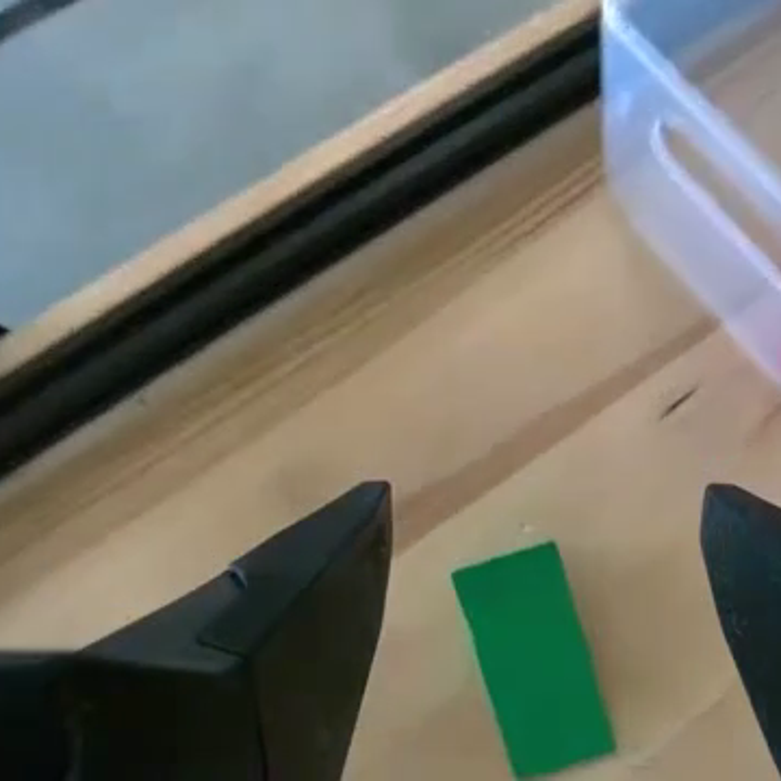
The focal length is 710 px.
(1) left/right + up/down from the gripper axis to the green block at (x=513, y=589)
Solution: 0.005 meters left, 0.069 meters down.
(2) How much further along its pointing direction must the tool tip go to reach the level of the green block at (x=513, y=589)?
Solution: 0.079 meters.
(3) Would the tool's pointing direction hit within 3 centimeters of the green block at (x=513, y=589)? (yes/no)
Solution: No.
